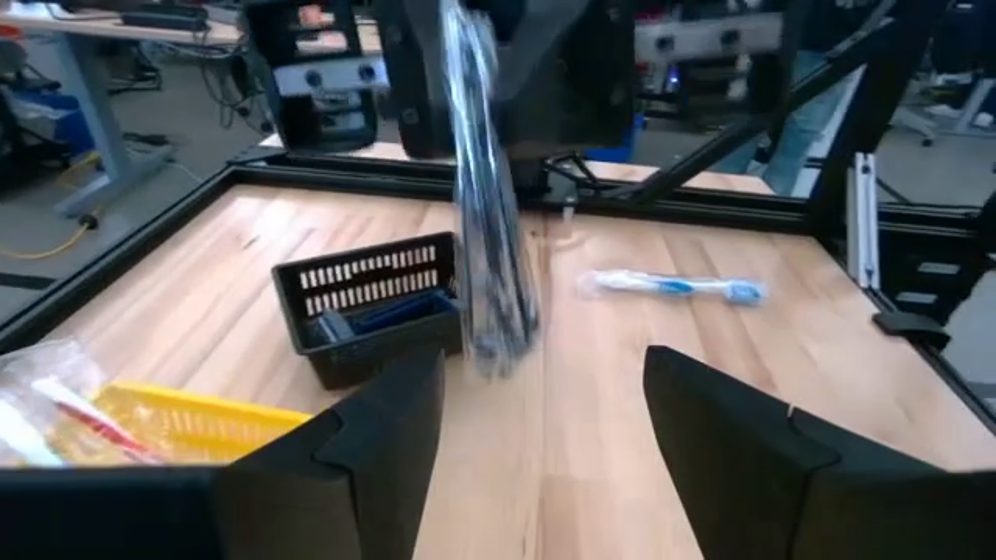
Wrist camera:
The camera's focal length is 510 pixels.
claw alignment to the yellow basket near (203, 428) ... 0.179 m left and 0.116 m down.
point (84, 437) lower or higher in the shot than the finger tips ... Lower.
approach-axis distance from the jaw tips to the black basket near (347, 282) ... 0.299 m.
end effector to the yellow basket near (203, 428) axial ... 0.139 m.
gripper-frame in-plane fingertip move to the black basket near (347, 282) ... 0.140 m left and 0.086 m down.
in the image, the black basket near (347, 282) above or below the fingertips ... Above.
